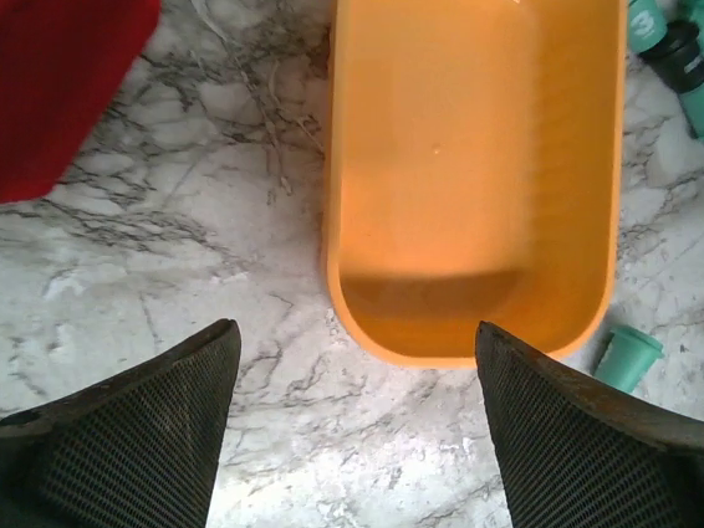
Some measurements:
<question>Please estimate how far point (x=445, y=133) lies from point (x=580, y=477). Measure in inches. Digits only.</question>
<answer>10.1</answer>
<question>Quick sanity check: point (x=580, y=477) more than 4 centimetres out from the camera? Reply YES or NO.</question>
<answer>YES</answer>
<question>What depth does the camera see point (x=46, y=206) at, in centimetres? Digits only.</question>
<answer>24.6</answer>
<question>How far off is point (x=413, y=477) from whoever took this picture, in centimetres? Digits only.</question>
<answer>30.5</answer>
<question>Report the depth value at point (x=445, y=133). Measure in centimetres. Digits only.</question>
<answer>30.2</answer>
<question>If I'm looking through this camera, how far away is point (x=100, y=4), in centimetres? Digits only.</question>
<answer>24.4</answer>
